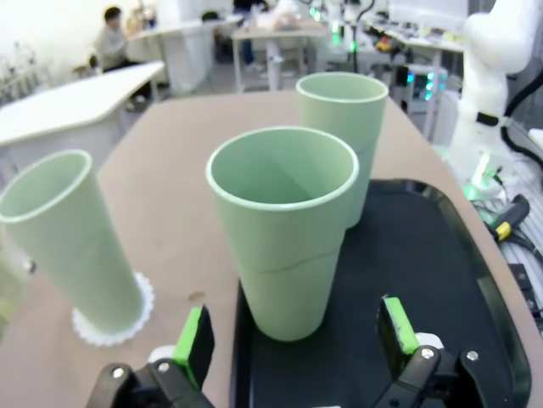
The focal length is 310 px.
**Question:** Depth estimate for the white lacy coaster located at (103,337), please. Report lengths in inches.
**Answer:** approximately 10.1 in

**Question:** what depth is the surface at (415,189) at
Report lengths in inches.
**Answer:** approximately 15.4 in

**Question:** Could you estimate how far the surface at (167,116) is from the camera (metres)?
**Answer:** approximately 0.661 m

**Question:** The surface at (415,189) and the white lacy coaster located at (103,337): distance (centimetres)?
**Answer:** approximately 41.4 cm

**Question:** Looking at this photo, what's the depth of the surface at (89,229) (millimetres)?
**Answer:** approximately 192 mm

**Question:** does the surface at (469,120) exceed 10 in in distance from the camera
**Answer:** yes

